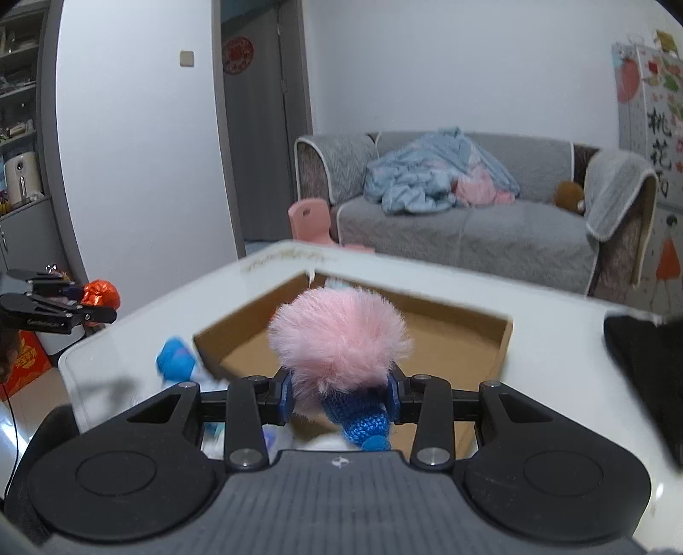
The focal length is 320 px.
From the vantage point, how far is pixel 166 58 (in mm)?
1019

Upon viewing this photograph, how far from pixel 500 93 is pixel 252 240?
2.151 meters

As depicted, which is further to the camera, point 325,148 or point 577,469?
point 325,148

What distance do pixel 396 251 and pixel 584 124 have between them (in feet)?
4.314

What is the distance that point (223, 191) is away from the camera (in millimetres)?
1549

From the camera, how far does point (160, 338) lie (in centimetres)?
45.4

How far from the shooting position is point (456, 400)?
0.089m

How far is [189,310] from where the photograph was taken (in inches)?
20.89

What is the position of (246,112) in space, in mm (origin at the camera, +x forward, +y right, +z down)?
(2023, -676, -1323)

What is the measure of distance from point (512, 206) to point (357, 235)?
750 mm

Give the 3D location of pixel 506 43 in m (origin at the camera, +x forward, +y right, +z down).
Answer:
(1.172, 0.944, -1.386)

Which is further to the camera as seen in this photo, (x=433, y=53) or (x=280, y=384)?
(x=433, y=53)

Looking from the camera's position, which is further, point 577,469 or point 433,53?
point 433,53

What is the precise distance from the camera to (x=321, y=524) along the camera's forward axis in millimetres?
40

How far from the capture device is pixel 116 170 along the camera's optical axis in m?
1.022

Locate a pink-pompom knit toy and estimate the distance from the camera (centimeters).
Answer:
(339,337), 12.2 centimeters

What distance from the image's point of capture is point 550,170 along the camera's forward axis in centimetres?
127.2

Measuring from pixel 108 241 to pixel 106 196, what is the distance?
0.192 metres
